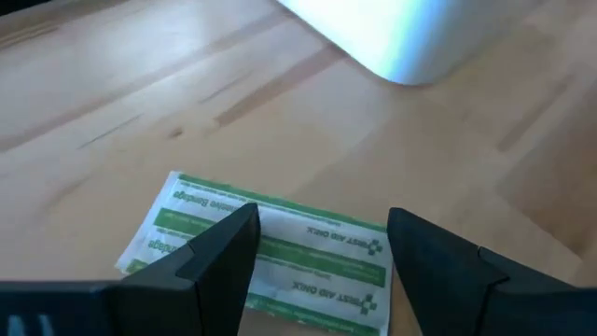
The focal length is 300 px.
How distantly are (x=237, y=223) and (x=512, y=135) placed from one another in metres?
0.119

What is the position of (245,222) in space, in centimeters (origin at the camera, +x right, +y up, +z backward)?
(-1.6, -1.5, -8.9)

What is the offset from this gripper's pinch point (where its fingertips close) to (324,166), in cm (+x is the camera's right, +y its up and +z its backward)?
(-0.1, 2.1, -0.4)

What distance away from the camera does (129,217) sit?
100mm

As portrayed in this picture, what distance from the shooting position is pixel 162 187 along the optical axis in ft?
0.347

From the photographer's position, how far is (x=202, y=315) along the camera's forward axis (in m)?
0.060

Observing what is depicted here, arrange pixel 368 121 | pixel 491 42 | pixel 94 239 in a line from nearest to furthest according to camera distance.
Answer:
pixel 94 239
pixel 368 121
pixel 491 42

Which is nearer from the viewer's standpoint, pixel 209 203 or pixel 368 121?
pixel 209 203

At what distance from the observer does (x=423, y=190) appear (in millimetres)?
111

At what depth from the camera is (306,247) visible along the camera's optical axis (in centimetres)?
9.8

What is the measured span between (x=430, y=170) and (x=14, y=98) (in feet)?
0.551

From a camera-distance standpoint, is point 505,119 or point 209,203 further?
point 505,119

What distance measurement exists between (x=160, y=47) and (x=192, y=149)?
0.203ft

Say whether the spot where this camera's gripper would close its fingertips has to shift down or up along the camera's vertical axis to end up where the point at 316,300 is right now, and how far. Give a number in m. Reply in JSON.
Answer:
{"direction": "down", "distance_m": 0.020}

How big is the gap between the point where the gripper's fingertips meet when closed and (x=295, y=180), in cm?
2.0

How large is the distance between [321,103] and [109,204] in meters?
0.088

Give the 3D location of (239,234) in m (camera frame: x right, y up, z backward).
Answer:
(-0.017, -0.017, -0.082)

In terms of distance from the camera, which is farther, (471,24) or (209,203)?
(471,24)

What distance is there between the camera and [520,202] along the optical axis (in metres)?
0.112

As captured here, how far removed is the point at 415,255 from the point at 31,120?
0.147 meters

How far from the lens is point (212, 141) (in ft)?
0.382

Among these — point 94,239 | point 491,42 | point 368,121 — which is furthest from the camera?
point 491,42

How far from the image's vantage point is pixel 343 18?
0.439 ft

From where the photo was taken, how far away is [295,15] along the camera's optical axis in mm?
158

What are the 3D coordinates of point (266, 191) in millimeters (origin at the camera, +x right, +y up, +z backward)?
(-12, -7, -107)

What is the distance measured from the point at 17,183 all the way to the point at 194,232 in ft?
0.214

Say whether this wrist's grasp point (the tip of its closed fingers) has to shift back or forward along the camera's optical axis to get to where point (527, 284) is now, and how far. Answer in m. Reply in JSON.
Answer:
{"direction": "back", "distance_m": 0.051}
